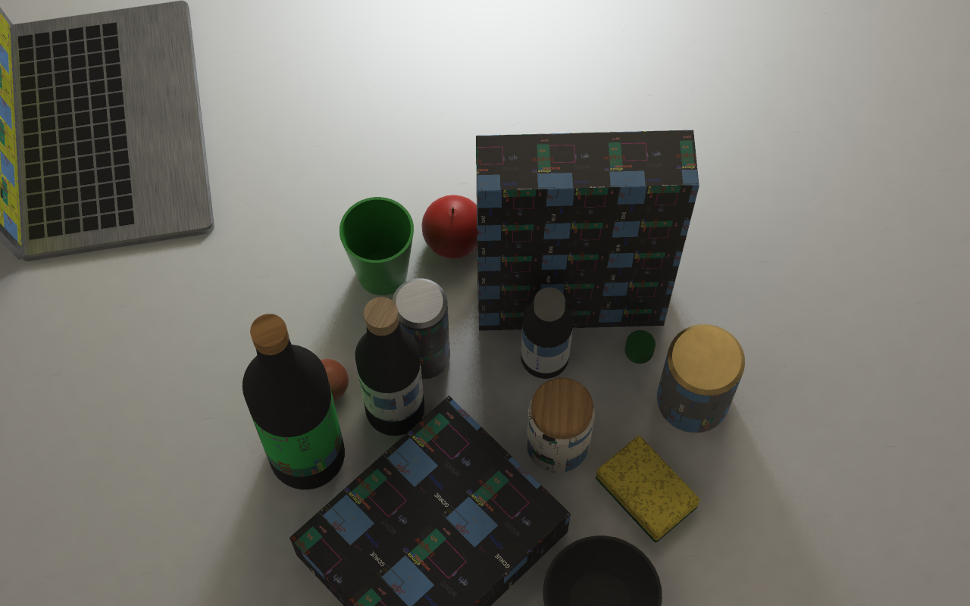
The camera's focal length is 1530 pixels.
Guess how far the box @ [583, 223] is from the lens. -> roughly 1.39 meters
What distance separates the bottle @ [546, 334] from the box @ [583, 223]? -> roughly 0.14 meters
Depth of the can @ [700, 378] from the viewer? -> roughly 1.45 meters
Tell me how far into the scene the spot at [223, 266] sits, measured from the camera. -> roughly 1.62 meters
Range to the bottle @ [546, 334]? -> roughly 1.48 meters
